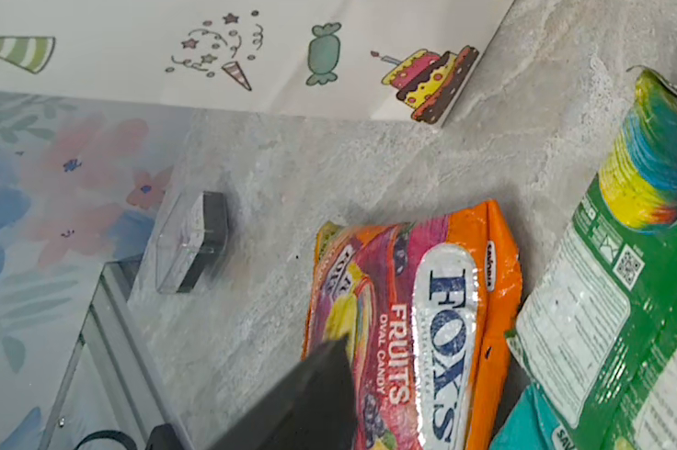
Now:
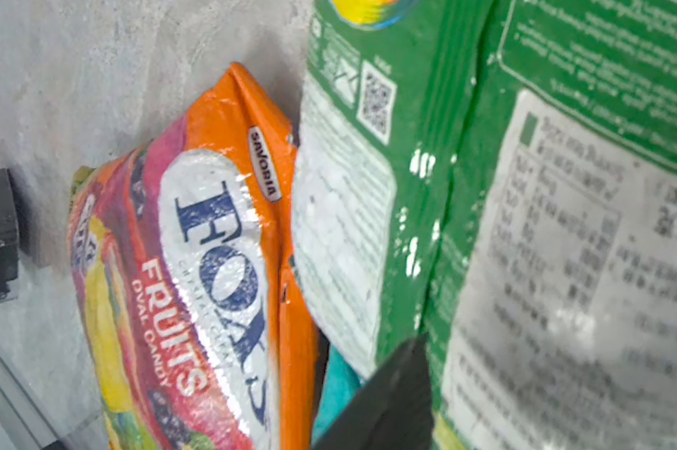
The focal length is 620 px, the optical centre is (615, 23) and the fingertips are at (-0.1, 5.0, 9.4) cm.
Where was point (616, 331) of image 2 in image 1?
out of view
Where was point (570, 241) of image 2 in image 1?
out of view
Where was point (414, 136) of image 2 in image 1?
[650, 291]
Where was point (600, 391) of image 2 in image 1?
out of view
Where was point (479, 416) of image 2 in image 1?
[656, 439]
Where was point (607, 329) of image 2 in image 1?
out of view
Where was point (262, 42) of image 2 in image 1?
[504, 188]
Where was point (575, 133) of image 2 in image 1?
out of view
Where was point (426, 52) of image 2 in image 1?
[666, 254]
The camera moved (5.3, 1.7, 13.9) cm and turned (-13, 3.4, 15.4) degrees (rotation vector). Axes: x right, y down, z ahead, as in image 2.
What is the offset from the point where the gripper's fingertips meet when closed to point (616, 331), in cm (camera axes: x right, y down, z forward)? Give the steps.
Same point in image 1: out of view, so can't triangulate
Depth by eye ≈ 9.1 cm
Right of the camera ≈ 0.0 cm
Down from the camera ≈ 4.3 cm
From the fingertips = (right, down, depth) - fingertips = (0.0, 4.3, 9.1) - (-0.1, 5.0, 9.4) = (0.1, -0.7, -0.3) cm
Between the fingers? yes
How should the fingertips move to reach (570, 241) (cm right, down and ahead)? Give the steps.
Same point in image 1: out of view, so can't triangulate
Depth by eye ≈ 9.3 cm
Right of the camera ≈ -0.7 cm
Down from the camera ≈ 3.1 cm
From the fingertips = (right, down, depth) - fingertips = (-0.7, 3.1, 9.3) - (-0.1, 5.0, 9.4) = (-0.6, -1.9, -0.1) cm
Between the fingers? no
